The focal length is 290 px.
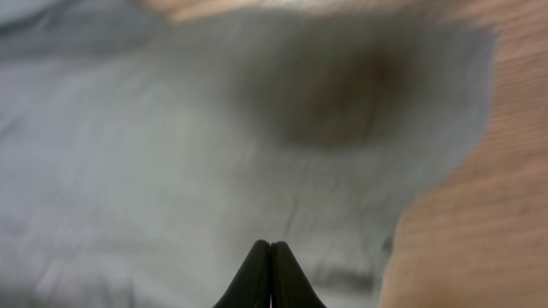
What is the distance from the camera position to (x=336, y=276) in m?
0.20

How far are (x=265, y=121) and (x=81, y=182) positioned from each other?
14.3 cm

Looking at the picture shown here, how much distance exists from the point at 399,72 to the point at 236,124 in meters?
0.09

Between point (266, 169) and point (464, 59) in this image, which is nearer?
point (464, 59)

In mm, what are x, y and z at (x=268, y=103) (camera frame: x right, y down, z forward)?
(-3, -27, 154)

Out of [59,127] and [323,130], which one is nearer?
[323,130]

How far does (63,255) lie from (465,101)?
0.31 metres

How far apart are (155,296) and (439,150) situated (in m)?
0.24

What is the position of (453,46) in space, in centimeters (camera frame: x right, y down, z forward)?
(8.3, -4.9, 13.0)

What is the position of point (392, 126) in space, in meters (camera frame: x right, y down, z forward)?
(0.062, -0.014, 0.150)

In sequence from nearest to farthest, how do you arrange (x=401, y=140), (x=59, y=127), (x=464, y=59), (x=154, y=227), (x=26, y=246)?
(x=464, y=59)
(x=401, y=140)
(x=59, y=127)
(x=154, y=227)
(x=26, y=246)

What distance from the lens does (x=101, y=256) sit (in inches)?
9.11

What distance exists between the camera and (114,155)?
7.23 inches

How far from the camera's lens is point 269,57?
145 mm

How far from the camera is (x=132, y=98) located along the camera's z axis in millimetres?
164

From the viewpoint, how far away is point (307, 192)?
17.4 centimetres

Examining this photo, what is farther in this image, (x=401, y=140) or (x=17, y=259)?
(x=17, y=259)

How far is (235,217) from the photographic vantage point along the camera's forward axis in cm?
18.9

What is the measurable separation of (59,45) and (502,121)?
24.2 cm

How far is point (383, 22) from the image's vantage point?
13.1cm

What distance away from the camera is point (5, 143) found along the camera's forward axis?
19.5cm

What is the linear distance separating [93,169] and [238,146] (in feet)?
0.35

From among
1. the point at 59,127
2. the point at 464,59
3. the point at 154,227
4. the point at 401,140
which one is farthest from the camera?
the point at 154,227
